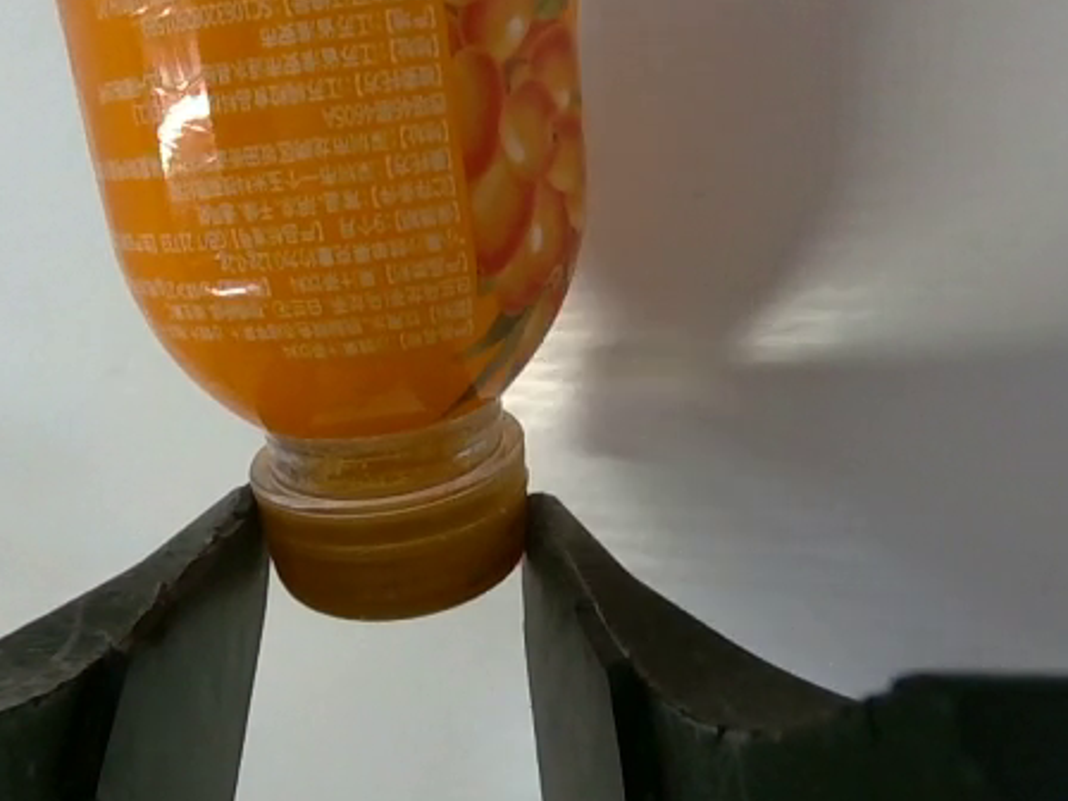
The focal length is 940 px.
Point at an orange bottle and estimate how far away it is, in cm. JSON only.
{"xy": [318, 20], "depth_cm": 9.0}
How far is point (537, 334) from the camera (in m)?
0.115
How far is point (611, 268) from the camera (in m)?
0.165
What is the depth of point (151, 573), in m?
0.106
